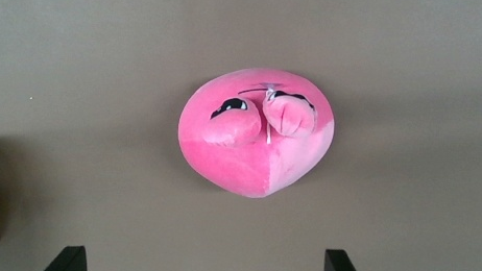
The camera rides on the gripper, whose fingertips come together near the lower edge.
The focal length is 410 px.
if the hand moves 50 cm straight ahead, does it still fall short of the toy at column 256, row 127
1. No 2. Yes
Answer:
1
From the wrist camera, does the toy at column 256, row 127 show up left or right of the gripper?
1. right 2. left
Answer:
1
